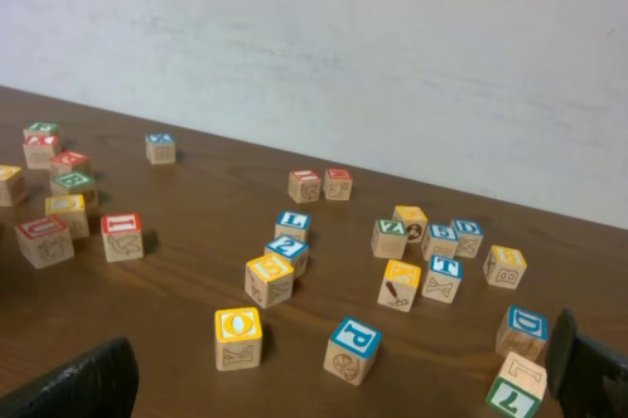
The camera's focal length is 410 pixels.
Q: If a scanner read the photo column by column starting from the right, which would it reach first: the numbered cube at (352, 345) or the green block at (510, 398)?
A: the green block
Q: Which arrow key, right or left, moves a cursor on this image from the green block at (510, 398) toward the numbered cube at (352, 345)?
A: left
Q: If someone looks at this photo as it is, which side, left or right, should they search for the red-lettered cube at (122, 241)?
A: left
